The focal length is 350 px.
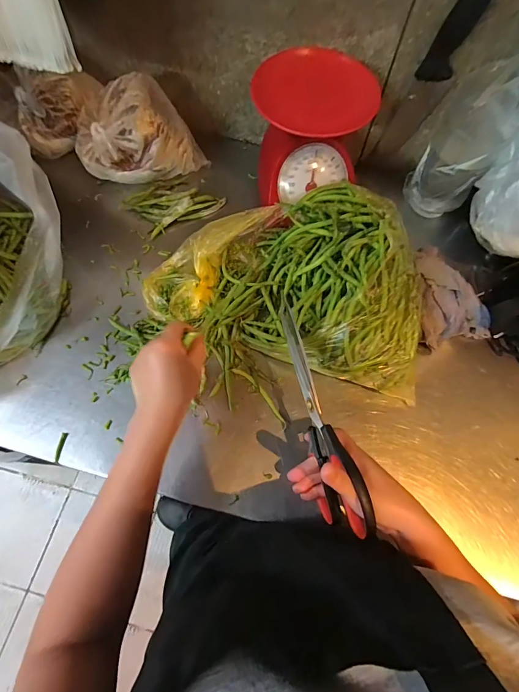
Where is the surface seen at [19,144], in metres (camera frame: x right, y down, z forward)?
(-0.273, -0.229, 0.395)

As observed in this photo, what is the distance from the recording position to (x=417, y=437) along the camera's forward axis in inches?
17.98

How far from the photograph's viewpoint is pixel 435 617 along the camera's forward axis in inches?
7.72

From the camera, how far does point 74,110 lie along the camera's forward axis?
0.537m

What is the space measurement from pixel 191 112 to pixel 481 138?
45.9 cm

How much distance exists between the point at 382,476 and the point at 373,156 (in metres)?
0.524

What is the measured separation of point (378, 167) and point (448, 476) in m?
0.505

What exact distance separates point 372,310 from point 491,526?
299 mm

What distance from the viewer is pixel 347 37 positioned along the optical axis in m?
0.462

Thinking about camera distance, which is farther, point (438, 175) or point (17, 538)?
point (17, 538)

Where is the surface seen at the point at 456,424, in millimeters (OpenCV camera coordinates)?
(255, 102, 450)

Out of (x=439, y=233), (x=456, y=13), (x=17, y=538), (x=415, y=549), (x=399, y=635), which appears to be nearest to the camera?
(x=399, y=635)

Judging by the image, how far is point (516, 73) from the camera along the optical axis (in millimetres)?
401

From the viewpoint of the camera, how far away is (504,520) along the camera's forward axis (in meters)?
0.414

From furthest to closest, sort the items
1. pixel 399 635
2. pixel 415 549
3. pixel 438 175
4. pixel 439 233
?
1. pixel 439 233
2. pixel 438 175
3. pixel 415 549
4. pixel 399 635

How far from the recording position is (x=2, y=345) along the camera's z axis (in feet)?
1.416

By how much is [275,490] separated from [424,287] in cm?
33.2

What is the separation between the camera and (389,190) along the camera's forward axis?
62.3 cm

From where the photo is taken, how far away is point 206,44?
0.516 m

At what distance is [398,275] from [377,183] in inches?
12.44

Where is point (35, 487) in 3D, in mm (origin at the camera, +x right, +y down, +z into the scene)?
(-773, 488, 1197)

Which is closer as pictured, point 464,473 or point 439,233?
point 464,473

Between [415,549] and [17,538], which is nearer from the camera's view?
[415,549]
